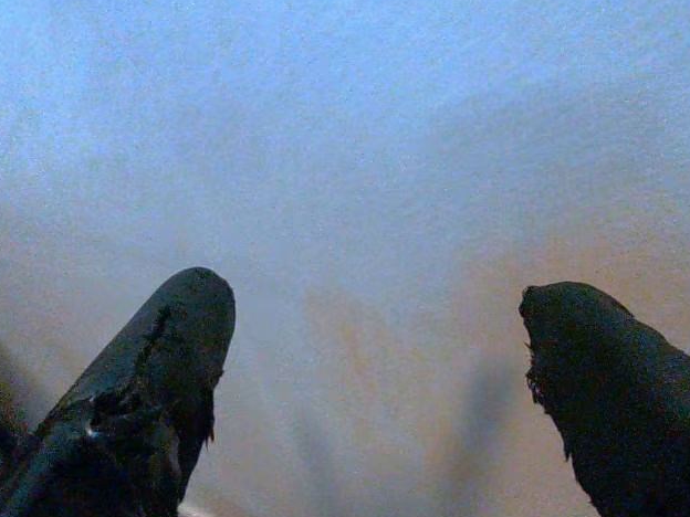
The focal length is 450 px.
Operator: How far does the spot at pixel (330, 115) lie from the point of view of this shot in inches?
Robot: 5.7
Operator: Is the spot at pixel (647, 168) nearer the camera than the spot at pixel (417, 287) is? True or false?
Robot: True.
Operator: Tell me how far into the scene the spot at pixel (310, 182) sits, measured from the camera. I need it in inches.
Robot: 6.4
